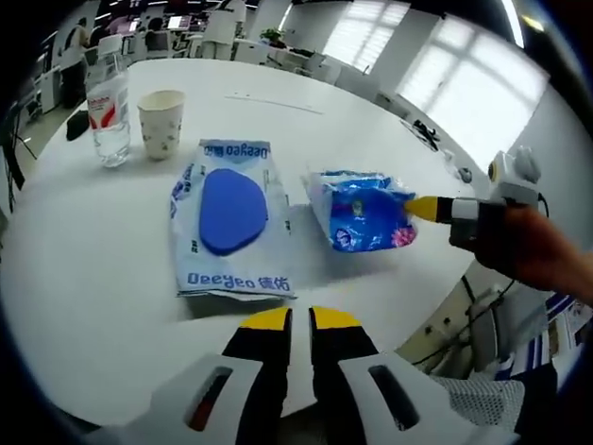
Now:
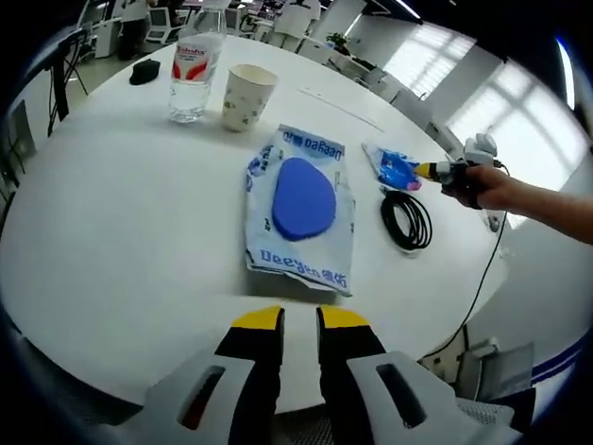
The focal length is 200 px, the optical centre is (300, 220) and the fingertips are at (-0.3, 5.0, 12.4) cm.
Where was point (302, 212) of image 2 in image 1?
[230, 222]
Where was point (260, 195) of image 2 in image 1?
[185, 218]
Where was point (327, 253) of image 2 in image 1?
[263, 259]
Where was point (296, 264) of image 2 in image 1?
[224, 279]
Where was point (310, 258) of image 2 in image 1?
[243, 269]
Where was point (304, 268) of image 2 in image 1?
[234, 282]
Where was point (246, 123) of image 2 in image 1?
[167, 149]
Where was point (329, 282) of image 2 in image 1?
[266, 289]
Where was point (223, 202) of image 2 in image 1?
[154, 235]
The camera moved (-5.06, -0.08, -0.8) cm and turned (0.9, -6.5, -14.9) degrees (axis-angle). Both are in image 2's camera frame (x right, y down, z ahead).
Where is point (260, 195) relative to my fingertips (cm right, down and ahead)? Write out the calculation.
Match in image 1: (185, 218)
Lens distortion: too large to triangulate
Depth ≈ 20.2 cm
Right of the camera ≈ -4.2 cm
Down from the camera ≈ -2.6 cm
From the fingertips = (right, down, depth) - fingertips = (-4.2, -2.6, 20.2) - (-0.3, 5.0, 12.4) = (-3.9, -7.6, 7.8) cm
If I closed now, would that point be between the fingertips? no
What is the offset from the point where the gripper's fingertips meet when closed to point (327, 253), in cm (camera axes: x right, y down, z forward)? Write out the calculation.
Match in image 1: (263, 259)
Lens distortion: small
Without the rotation = (263, 259) rotated by (-0.9, 6.5, 14.9) degrees = (277, 254)
Parallax in x = 277 - 327 = -50 px
Pixels from centre = 277 - 300 = -23 px
Depth = (focal length × move right - pixels from centre × move ahead) / parallax = (200 × (-5.06) - (-23) × (-0.8)) / (-50) = (-1012 - 18.4) / (-50) = -1030.4 / (-50) = 20.6 cm
Right of the camera = (x - centre x) × depth / focal length = (327 - 300) × 20.6 / 200 = 2.8 cm
Down from the camera = (y - centre y) × depth / focal length = (253 - 220) × 20.6 / 200 = 3.4 cm
From the fingertips = (right, down, depth) - fingertips = (2.8, 3.4, 20.6) - (-0.3, 5.0, 12.4) = (3.1, -1.6, 8.2) cm
If I closed now, would that point be between the fingertips? no
